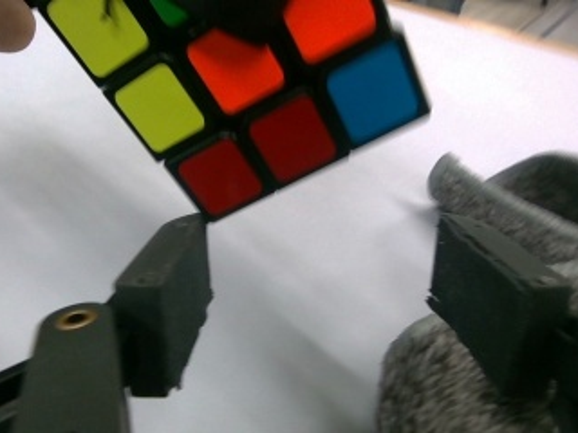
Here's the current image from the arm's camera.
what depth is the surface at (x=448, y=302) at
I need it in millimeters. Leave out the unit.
88
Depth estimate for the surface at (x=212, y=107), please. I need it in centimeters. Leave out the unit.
8.5
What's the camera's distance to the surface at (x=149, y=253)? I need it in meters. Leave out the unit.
0.075
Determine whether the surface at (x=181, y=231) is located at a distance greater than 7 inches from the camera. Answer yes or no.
No.
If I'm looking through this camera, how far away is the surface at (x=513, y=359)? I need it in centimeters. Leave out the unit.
6.7
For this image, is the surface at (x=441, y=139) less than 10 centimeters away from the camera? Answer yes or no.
No.
